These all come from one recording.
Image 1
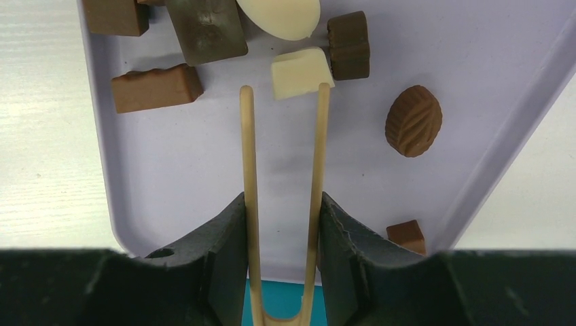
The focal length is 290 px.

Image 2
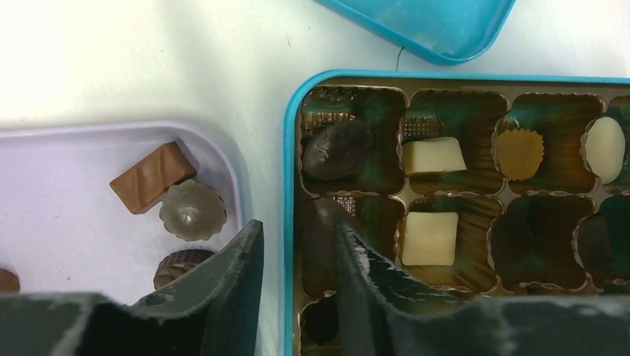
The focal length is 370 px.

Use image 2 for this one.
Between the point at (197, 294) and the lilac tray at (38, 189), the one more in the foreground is the point at (197, 294).
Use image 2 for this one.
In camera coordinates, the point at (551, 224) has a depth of 169 millimetres.
